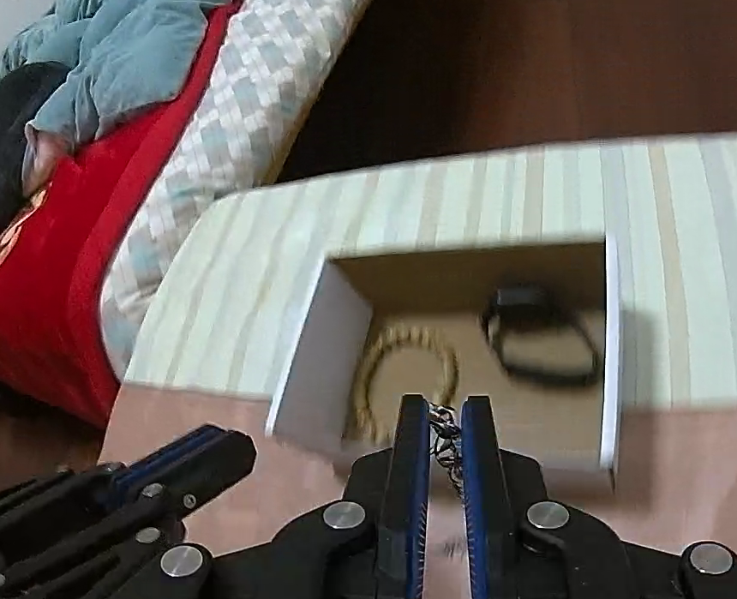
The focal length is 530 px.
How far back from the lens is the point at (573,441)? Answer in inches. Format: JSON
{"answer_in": 10.8}
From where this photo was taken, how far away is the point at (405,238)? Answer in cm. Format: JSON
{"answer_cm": 41.3}
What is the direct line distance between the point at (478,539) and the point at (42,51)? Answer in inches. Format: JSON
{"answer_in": 51.0}
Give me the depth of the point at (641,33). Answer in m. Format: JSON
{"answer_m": 1.061}
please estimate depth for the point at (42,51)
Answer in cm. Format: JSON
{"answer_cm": 93.5}
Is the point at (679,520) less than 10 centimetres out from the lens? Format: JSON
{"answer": false}
